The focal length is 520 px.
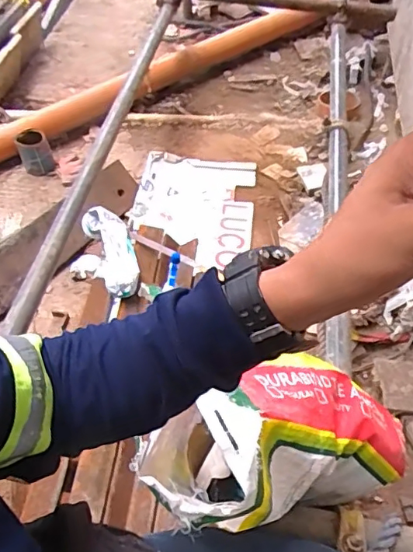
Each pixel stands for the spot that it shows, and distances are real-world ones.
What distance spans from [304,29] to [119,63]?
921mm

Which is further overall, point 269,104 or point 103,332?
point 269,104

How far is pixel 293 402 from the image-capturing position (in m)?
0.603

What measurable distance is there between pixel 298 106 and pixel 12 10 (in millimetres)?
1236

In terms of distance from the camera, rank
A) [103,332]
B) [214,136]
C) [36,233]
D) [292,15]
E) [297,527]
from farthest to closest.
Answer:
[292,15]
[214,136]
[36,233]
[297,527]
[103,332]

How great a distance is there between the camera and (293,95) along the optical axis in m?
2.288

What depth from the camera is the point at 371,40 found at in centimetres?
246.7

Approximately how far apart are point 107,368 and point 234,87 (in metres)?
2.146

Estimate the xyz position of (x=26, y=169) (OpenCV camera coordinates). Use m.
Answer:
(-0.644, -0.376, 1.855)

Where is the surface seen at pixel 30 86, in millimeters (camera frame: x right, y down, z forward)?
(-762, -812, 2270)

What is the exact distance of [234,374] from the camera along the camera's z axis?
0.368 metres

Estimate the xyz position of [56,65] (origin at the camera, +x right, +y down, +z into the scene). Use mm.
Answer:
(-697, -964, 2439)

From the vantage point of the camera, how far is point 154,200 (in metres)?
1.767

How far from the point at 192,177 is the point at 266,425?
1.416 meters

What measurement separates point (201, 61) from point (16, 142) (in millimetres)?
954

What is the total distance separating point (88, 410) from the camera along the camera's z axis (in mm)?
375

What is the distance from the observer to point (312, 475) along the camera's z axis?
23.64 inches

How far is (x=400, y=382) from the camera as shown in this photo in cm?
121.8

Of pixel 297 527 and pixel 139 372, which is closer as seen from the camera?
pixel 139 372

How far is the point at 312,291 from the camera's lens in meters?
0.310

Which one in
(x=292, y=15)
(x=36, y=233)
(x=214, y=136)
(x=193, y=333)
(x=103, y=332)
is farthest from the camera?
(x=292, y=15)

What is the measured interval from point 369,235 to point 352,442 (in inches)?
19.30

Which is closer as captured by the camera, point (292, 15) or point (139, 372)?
point (139, 372)
